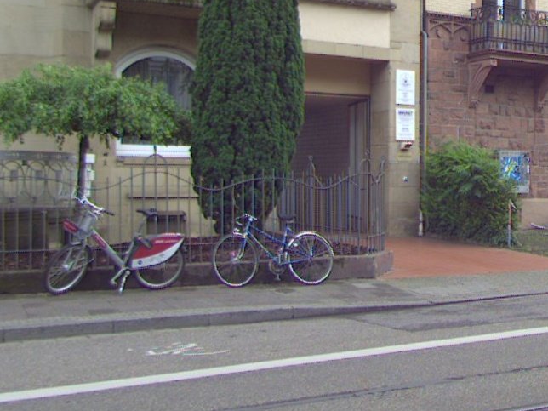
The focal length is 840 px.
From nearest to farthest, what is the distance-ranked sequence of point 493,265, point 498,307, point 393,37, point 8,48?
1. point 498,307
2. point 493,265
3. point 8,48
4. point 393,37

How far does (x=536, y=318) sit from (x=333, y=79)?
37.7ft

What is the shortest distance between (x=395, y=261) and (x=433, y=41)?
26.1 feet

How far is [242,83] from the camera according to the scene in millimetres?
11900

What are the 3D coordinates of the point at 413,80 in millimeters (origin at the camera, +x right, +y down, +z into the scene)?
(3222, -2770, 19069)

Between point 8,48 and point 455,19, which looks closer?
point 8,48

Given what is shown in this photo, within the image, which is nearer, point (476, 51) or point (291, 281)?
point (291, 281)

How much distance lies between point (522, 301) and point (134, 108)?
569 centimetres

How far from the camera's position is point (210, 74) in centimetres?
1194

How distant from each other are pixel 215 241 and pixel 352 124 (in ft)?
28.1

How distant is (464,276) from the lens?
39.7 feet

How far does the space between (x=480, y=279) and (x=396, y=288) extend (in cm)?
150

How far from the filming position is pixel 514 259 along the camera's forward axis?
543 inches

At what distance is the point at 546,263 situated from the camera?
13358mm

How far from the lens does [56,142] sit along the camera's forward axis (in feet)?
53.5

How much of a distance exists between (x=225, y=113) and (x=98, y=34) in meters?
4.93

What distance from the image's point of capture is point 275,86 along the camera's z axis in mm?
12170

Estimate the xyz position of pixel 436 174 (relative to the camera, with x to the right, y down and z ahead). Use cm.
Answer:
(363, -66, 1844)

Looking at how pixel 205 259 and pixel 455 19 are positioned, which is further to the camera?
pixel 455 19

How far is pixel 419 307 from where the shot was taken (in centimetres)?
978

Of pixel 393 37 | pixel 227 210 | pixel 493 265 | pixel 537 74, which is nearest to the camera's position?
pixel 227 210

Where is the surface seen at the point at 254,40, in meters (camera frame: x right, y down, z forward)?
(-0.23, -2.23, 11.98)

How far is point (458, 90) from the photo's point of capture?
19749 mm
